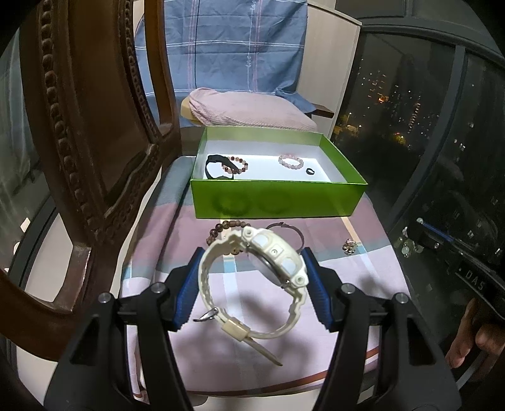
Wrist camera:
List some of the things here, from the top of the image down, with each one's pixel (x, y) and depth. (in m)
pink pillow: [210, 107]; 0.468 m
dark bangle bracelet: [212, 158]; 0.314 m
green box: [327, 184]; 0.266 m
brown bead bracelet: [226, 224]; 0.276 m
silver brooch: [348, 247]; 0.271 m

